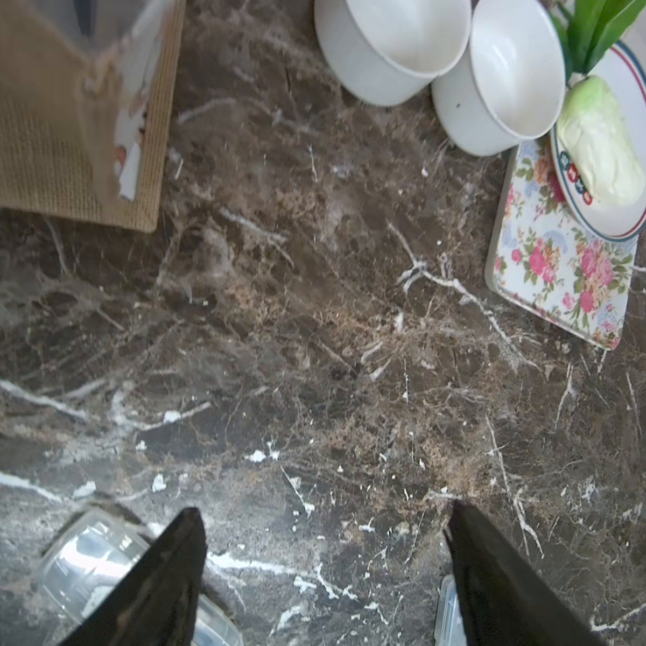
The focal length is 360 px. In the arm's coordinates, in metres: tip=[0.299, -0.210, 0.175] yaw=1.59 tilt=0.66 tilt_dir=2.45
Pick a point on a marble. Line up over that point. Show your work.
Marble: pixel (44, 364)
Where the gripper would land: (216, 408)
Gap right in the image ≈ -0.092 m
Gap up in the image ≈ 0.032 m
Image right, in the arm's axes = (cos(yaw), sin(yaw)) = (cos(1.59), sin(1.59)) = (-0.019, 1.000)
Image up, in the arm's axes = (-sin(yaw), cos(yaw)) = (-1.000, -0.019)
Move = gap right × image right + gap up × image up = -0.092 × (-0.019, 1.000) + 0.032 × (-1.000, -0.019) = (-0.030, -0.093) m
Goal = tip + move = (0.299, -0.210) + (-0.030, -0.093) = (0.269, -0.303) m
Length of the move = √((-0.030)² + (-0.093)²) = 0.098 m
Lined up to begin with (within 0.02 m)? 0.098 ≥ 0.02, so no
